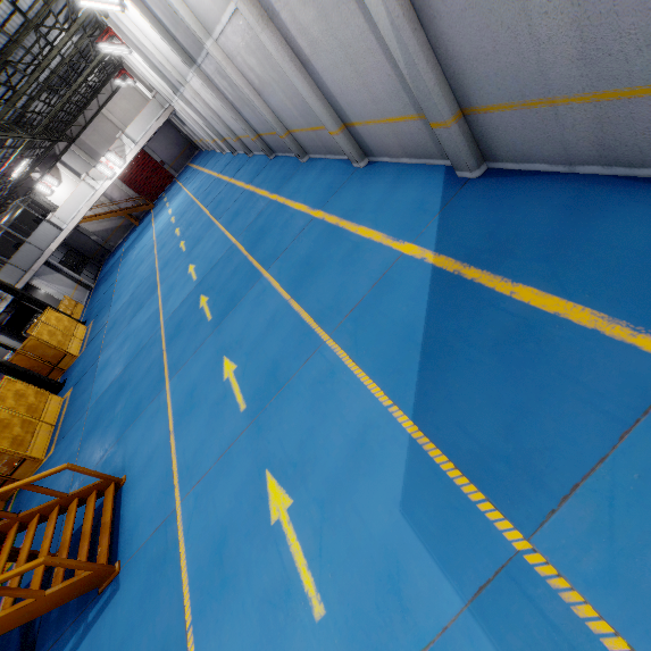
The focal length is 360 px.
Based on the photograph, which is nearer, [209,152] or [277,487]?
[277,487]

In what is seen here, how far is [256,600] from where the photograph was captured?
427cm

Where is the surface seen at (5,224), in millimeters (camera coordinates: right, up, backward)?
(-23990, 7549, -28079)

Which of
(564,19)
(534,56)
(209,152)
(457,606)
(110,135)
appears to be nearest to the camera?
(457,606)

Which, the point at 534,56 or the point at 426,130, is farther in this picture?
the point at 426,130

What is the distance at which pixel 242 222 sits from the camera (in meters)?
13.5

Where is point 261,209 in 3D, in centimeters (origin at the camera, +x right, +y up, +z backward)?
(-220, 403, -1282)

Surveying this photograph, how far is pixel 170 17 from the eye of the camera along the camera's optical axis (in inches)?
452

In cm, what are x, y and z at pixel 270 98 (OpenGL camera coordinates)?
(-157, 659, -1073)

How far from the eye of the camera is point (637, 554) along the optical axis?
246 cm

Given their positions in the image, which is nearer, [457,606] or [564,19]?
[457,606]

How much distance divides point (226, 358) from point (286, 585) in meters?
5.03

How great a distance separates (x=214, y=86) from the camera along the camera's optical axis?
1406 centimetres

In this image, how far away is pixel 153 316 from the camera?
14.3m

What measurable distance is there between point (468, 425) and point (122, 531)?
703 cm

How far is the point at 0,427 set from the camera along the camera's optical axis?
13140 millimetres

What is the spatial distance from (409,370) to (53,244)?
31.5 m

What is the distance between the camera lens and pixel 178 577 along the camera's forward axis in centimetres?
535

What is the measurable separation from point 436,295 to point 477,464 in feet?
7.83

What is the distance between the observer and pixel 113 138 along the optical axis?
1415 inches

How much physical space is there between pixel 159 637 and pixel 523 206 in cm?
772

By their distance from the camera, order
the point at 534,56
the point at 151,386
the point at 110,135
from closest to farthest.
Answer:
the point at 534,56, the point at 151,386, the point at 110,135

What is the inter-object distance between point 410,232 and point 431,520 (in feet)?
15.0
